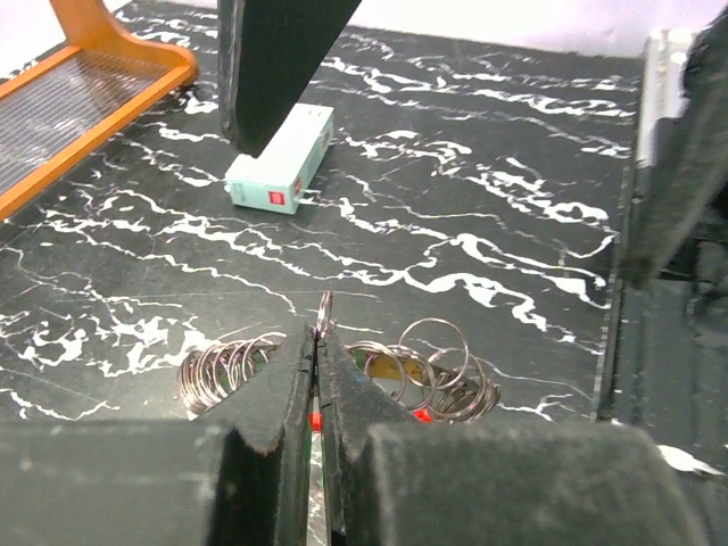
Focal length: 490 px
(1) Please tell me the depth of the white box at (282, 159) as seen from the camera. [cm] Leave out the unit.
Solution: 39.4
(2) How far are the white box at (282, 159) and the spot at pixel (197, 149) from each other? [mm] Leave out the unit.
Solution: 118
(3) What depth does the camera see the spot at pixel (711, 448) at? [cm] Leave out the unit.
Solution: 27.5
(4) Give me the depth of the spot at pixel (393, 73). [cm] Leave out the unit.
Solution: 55.2
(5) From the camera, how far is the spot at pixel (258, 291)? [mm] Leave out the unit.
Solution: 345
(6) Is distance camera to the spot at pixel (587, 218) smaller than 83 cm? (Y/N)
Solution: Y.
